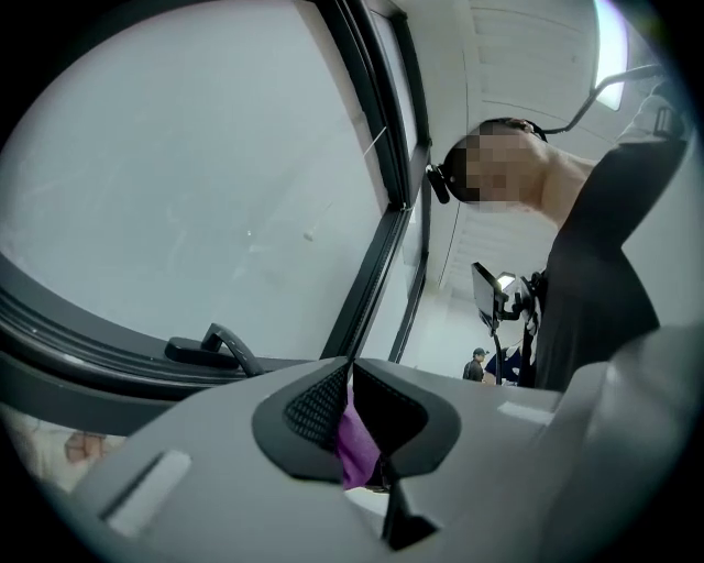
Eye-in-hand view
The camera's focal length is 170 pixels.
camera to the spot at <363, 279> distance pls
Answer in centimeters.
62.0 cm
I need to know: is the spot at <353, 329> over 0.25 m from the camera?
yes
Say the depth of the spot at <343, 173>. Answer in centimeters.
41.8 cm
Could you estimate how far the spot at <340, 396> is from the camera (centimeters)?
9.3 cm
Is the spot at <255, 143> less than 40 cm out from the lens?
yes
